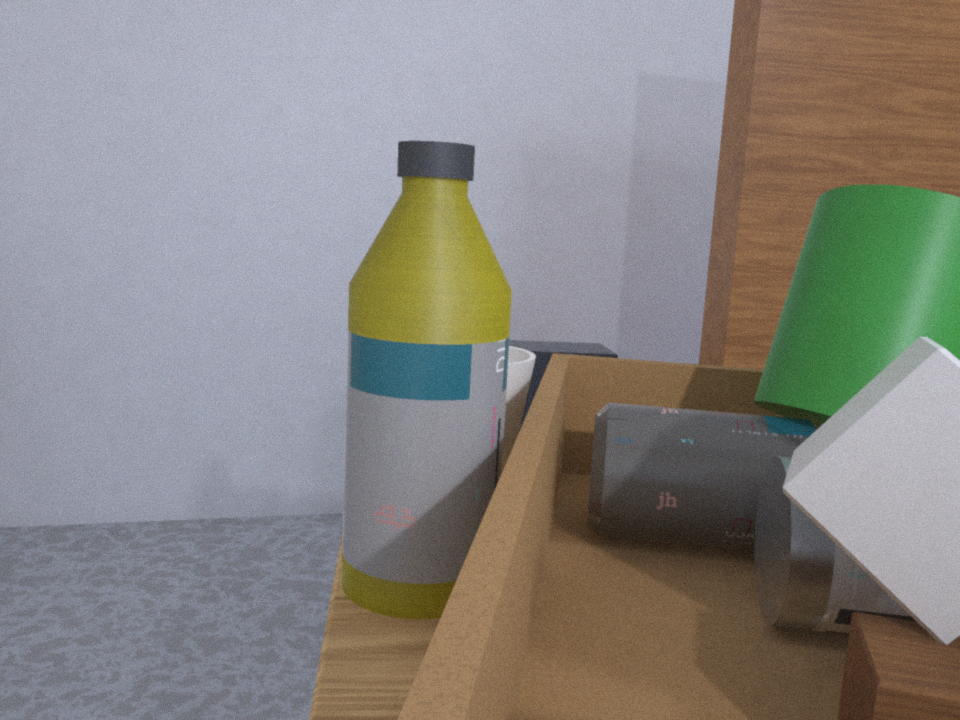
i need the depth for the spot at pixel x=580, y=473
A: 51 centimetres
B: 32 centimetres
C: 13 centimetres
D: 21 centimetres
A
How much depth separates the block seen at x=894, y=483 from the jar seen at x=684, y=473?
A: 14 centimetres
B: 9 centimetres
A
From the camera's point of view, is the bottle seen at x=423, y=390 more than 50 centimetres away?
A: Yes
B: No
B
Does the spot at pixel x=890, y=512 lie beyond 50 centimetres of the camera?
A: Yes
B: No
B
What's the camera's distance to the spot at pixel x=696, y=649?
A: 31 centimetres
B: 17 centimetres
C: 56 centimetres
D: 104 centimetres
A
